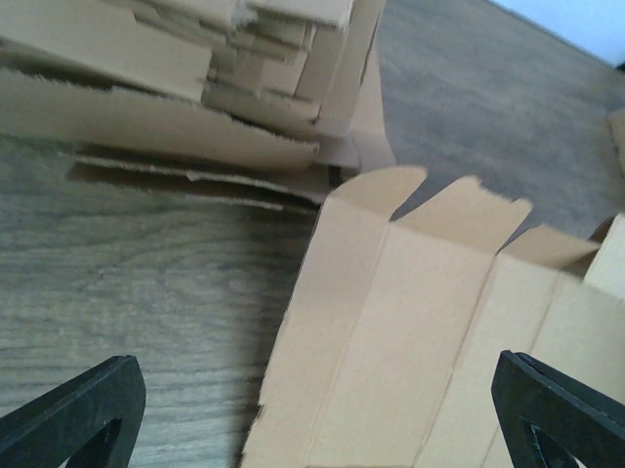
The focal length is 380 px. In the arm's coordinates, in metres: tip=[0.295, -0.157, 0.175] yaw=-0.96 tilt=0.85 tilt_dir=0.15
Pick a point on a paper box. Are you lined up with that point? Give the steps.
Paper box: at (406, 307)
Going straight down, the gripper lands at: (197, 366)
Error right in the image ≈ 0.120 m
Error up in the image ≈ 0.035 m
Image right, in the arm's axes = (cos(yaw), sin(yaw)) = (cos(-0.96), sin(-0.96)) = (0.574, -0.819)
Image up, in the arm's axes = (-sin(yaw), cos(yaw)) = (0.819, 0.574)
Move = error right × image right + error up × image up = 0.120 × (0.574, -0.819) + 0.035 × (0.819, 0.574) = (0.098, -0.078) m
Goal = tip + move = (0.295, -0.157) + (0.098, -0.078) = (0.393, -0.235) m
Distance to move = √(0.098² + (-0.078)²) = 0.125 m
Lined up (within 0.02 m)? 0.125 ≥ 0.02, so no
